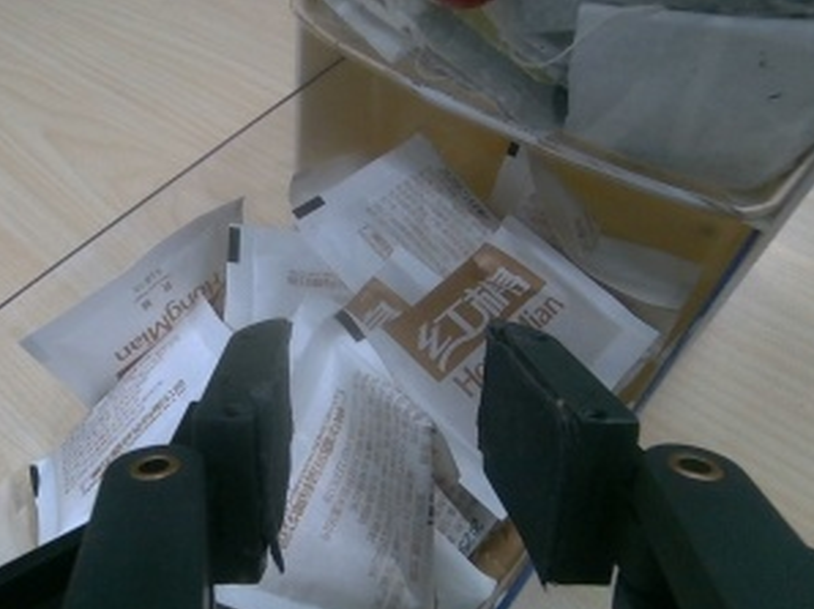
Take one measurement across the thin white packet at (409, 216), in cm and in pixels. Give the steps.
Real span ≈ 4.6 cm
Endpoints: (330, 264), (464, 184)
Span in pixels = √((464 − 330)² + (264 − 184)²) = 156 px
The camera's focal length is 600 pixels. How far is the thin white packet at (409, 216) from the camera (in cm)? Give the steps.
Distance = focal length × real span ÷ span in pixels = 600 × 4.6 ÷ 156 = 17.7 cm
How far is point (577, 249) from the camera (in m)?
0.159
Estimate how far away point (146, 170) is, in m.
0.281
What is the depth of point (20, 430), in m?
0.184
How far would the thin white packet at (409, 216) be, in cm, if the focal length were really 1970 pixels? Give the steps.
Distance = focal length × real span ÷ span in pixels = 1970 × 4.6 ÷ 156 = 58.1 cm
